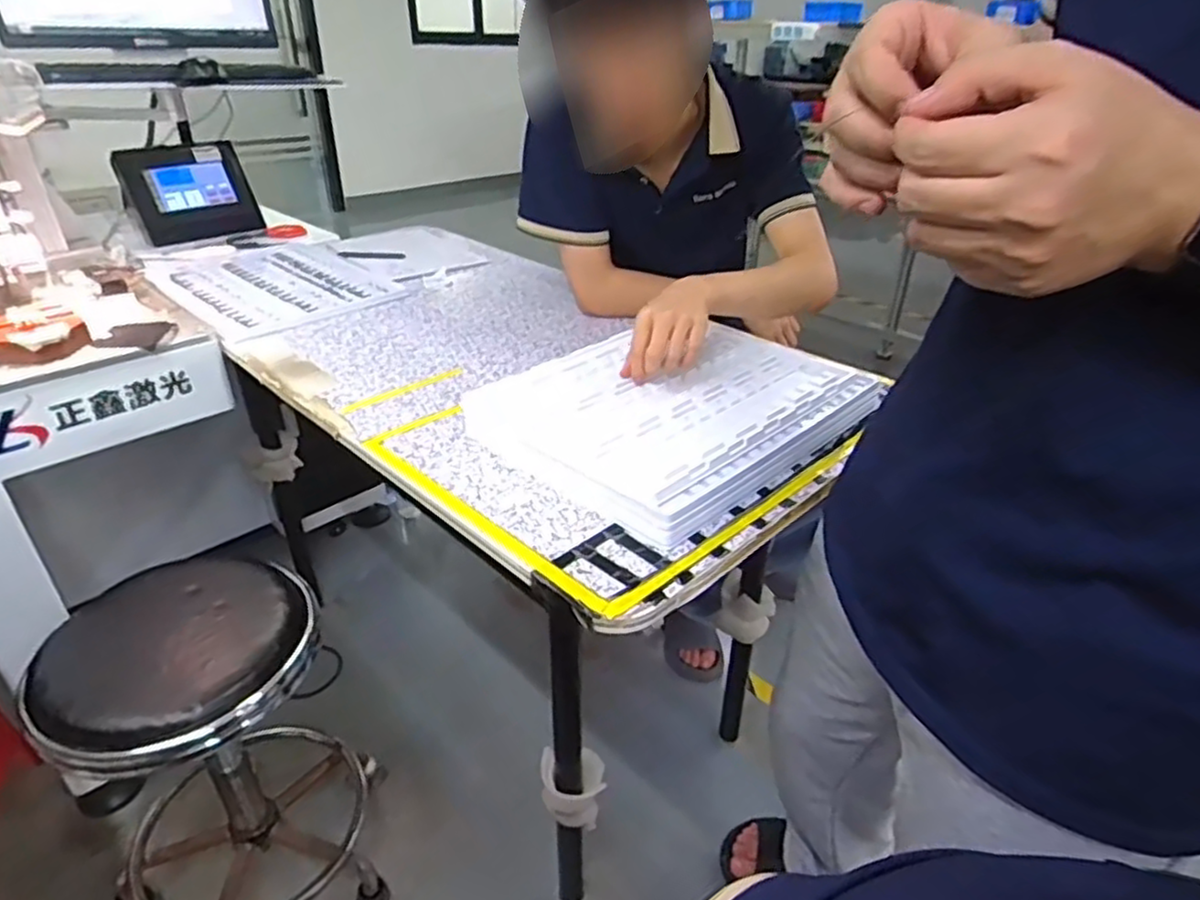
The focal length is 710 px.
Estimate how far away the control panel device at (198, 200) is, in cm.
149.3
